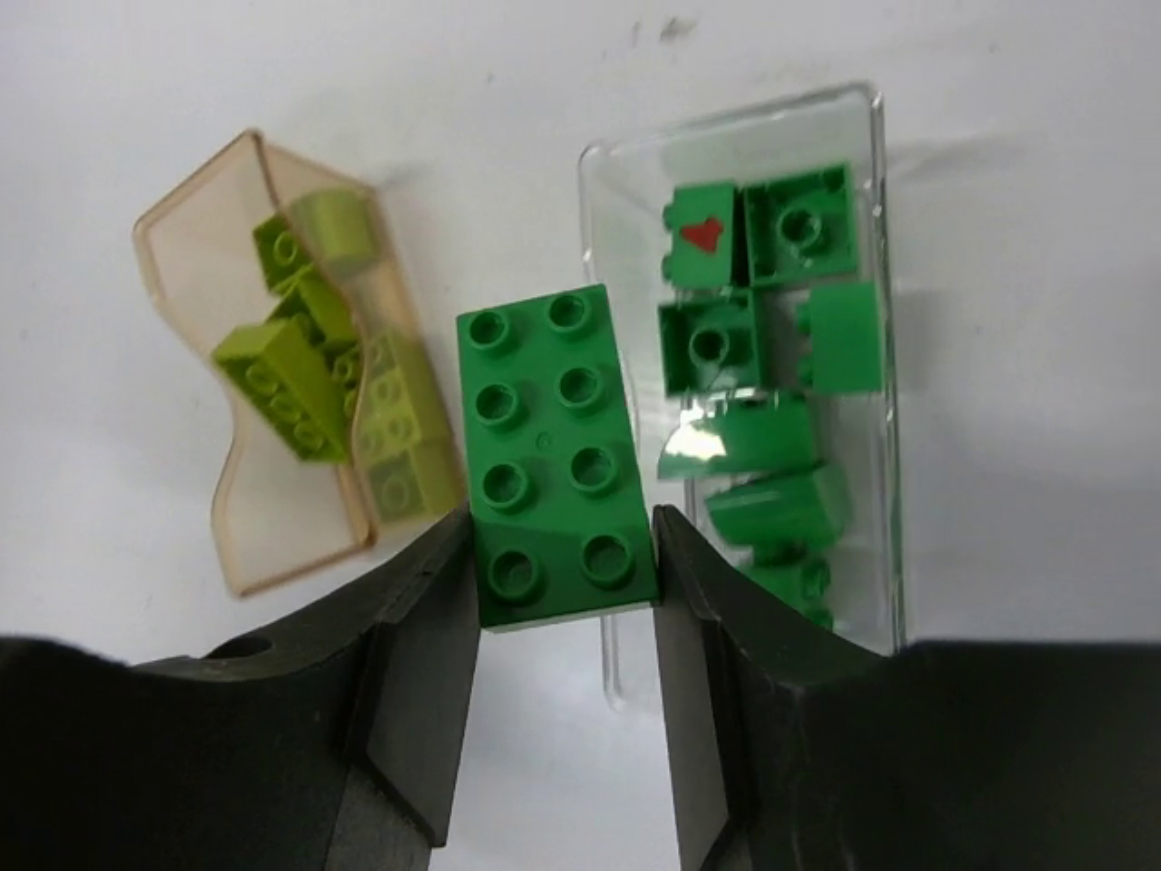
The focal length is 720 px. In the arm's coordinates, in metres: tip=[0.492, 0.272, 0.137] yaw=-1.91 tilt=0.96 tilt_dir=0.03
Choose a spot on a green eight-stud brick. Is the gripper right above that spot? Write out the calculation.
Green eight-stud brick: at (545, 436)
Spot straight below the gripper: (568, 521)
Offset right in the picture ≈ 0.000 m
Offset up in the picture ≈ 0.017 m
Picture right, in the arm's axes = (cos(yaw), sin(yaw)) = (cos(-1.91), sin(-1.91)) = (-0.333, -0.943)
Picture up, in the arm's axes = (-sin(yaw), cos(yaw)) = (0.943, -0.333)
Move = offset right · picture right + offset up · picture up = 0.000 · (-0.333, -0.943) + 0.017 · (0.943, -0.333) = (0.016, -0.006) m
Target = tip + move = (0.492, 0.272) + (0.016, -0.006) = (0.508, 0.266) m
Length of the move = √(0.016² + (-0.006)²) = 0.017 m
Lined up (within 0.02 m)? 0.017 < 0.02, so yes
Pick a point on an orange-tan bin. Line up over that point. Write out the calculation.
Orange-tan bin: at (191, 291)
Spot straight below the gripper: (568, 521)
Offset right in the picture ≈ -0.217 m
Offset up in the picture ≈ 0.076 m
Picture right, in the arm's axes = (cos(yaw), sin(yaw)) = (cos(-1.91), sin(-1.91)) = (-0.333, -0.943)
Picture up, in the arm's axes = (-sin(yaw), cos(yaw)) = (0.943, -0.333)
Move = offset right · picture right + offset up · picture up = -0.217 · (-0.333, -0.943) + 0.076 · (0.943, -0.333) = (0.144, 0.179) m
Target = tip + move = (0.492, 0.272) + (0.144, 0.179) = (0.636, 0.451) m
Length of the move = √(0.144² + 0.179²) = 0.230 m
Lined up already (within 0.02 m)? 0.230 ≥ 0.02, so no
